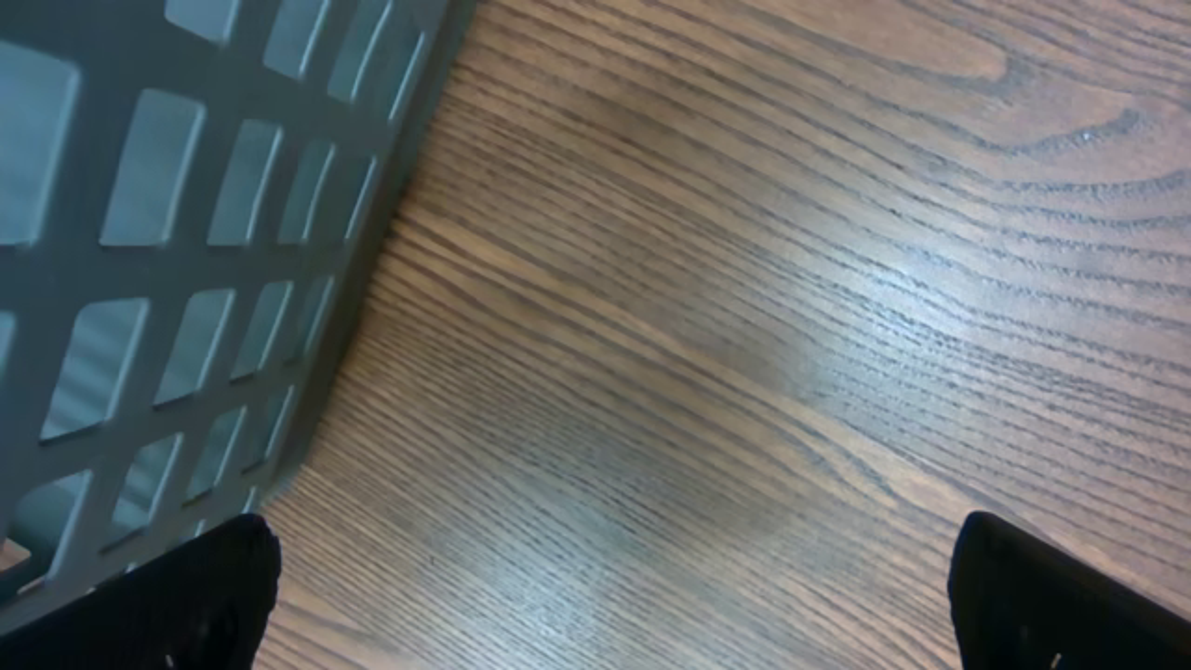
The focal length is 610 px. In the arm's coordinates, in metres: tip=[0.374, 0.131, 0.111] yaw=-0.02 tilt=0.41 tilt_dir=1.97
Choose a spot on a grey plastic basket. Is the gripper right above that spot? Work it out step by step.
Grey plastic basket: pixel (213, 120)
Spot straight below the gripper: (655, 407)
Error right in the picture ≈ -0.072 m
Error up in the picture ≈ 0.072 m
Picture right, in the arm's axes = (cos(yaw), sin(yaw)) = (cos(-0.02), sin(-0.02)) = (1.000, -0.020)
Picture up, in the arm's axes = (-sin(yaw), cos(yaw)) = (0.020, 1.000)
Move = error right * picture right + error up * picture up = -0.072 * (1.000, -0.020) + 0.072 * (0.020, 1.000) = (-0.071, 0.073) m
Goal = tip + move = (0.374, 0.131) + (-0.071, 0.073) = (0.303, 0.204) m
Length of the move = sqrt((-0.071)^2 + 0.073^2) = 0.102 m
Lined up (within 0.02 m)? 0.102 >= 0.02, so no
